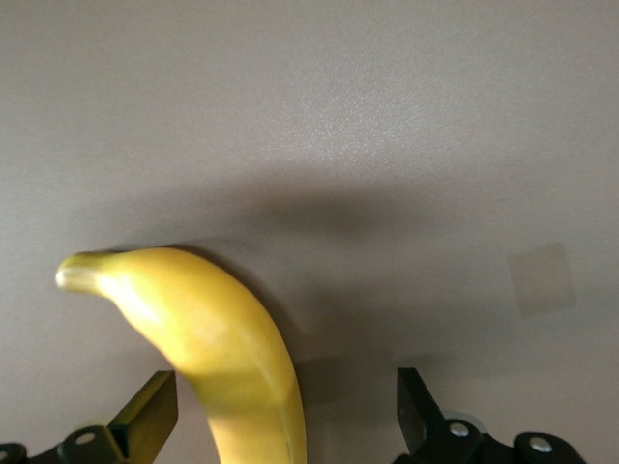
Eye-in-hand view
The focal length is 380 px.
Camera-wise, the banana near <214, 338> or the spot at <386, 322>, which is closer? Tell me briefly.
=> The banana near <214, 338> is nearer.
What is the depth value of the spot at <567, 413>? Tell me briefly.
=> Looks like 16.3 cm.
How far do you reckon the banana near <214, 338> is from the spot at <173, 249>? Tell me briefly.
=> ~4.3 cm
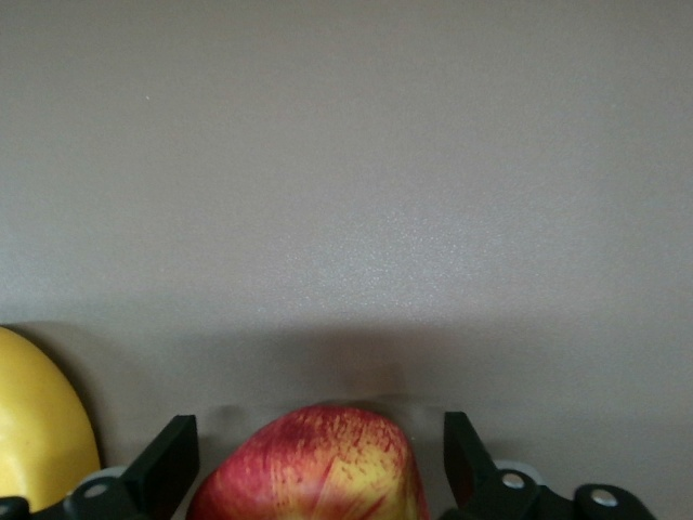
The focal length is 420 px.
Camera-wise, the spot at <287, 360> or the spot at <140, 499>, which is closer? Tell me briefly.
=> The spot at <140, 499> is nearer.
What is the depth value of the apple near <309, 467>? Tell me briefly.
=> Looks like 11.4 cm.
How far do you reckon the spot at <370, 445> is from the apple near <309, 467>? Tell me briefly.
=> ~2.0 cm
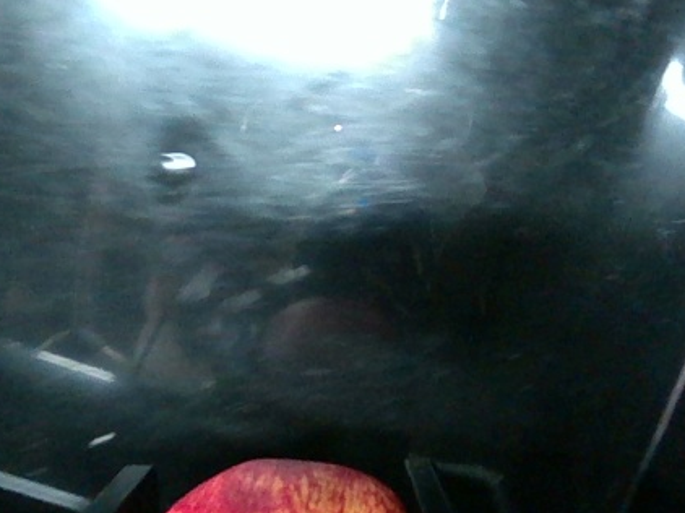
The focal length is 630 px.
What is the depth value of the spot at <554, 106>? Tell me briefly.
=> Looks like 15.4 cm.
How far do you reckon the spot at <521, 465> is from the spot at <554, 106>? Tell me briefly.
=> ~9.6 cm
